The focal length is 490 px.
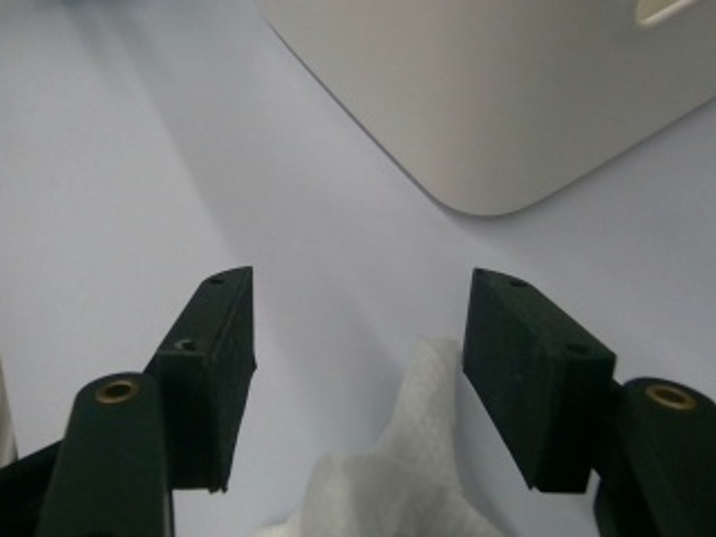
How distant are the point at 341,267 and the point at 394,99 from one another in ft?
0.243

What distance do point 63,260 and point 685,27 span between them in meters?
0.279

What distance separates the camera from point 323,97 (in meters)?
0.274

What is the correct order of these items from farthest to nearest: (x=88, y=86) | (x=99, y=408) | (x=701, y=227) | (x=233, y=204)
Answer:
(x=88, y=86), (x=233, y=204), (x=701, y=227), (x=99, y=408)

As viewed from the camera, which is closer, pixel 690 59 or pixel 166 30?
pixel 690 59

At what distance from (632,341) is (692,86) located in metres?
0.105

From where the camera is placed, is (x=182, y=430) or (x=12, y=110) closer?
(x=182, y=430)

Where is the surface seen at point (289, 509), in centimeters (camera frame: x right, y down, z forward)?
(-2.5, 8.6, 17.1)

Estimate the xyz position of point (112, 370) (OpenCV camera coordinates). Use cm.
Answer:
(-10.9, 4.5, 20.5)

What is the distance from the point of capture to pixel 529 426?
7.9cm

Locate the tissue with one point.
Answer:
(399, 479)

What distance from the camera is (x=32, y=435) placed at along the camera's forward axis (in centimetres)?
19.5

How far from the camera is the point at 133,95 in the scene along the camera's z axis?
0.981 ft

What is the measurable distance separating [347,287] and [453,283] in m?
0.044

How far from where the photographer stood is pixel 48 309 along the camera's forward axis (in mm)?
226

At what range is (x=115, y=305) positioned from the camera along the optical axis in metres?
0.222

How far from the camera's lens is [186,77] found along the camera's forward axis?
0.300 metres

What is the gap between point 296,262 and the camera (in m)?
0.222
